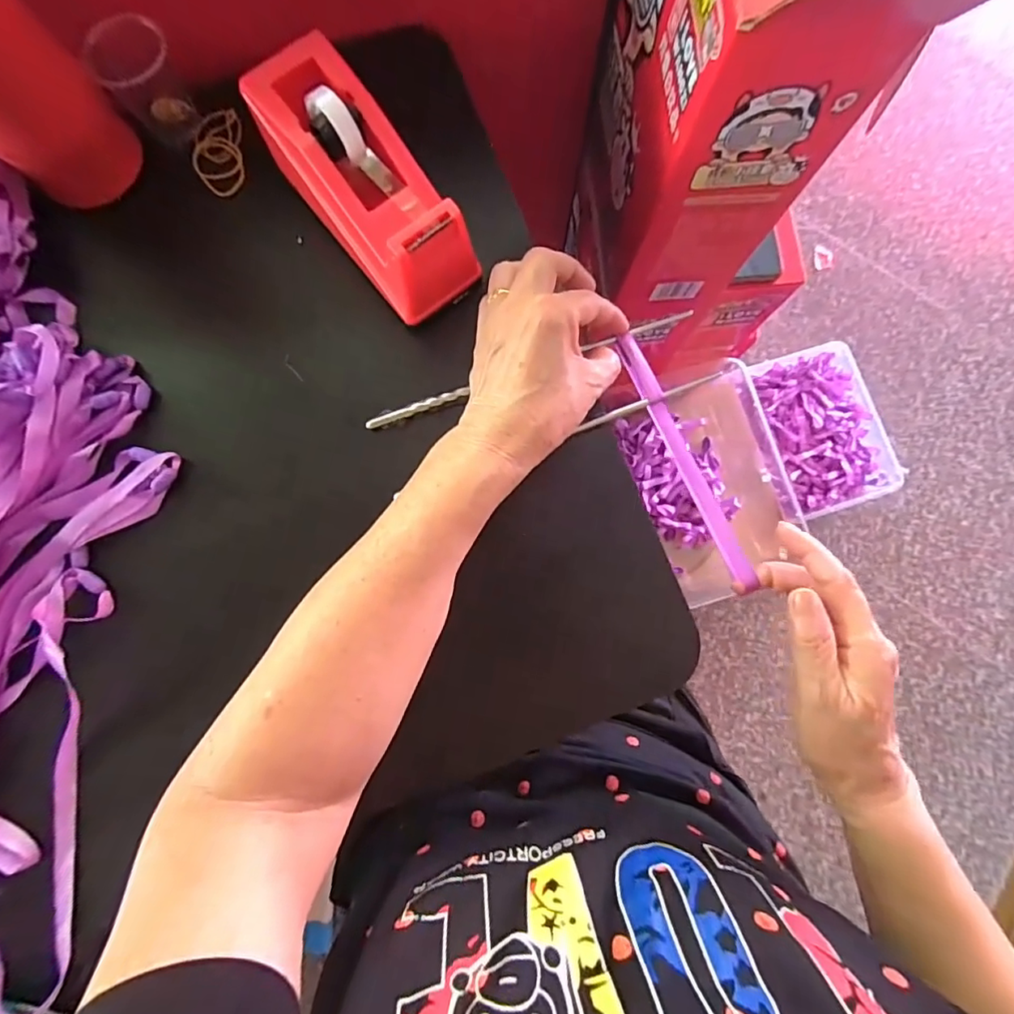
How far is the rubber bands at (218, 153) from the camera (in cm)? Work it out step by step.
Edge pixels: (216, 110), (223, 198)
Physical span ≈ 6.1 cm
Span in the image = √((223 - 216)² + (198 - 110)²) = 88 px
Focal length ≈ 530 px
Depth = focal length × physical span / span in the image = 530 × 6.1 / 88 = 36.7 cm
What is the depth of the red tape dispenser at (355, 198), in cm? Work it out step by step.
Edge pixels: (269, 59), (455, 300)
Physical span ≈ 18.1 cm
Span in the image = √((455 - 269)² + (300 - 59)²) = 304 px
Depth = focal length × physical span / span in the image = 530 × 18.1 / 304 = 31.6 cm
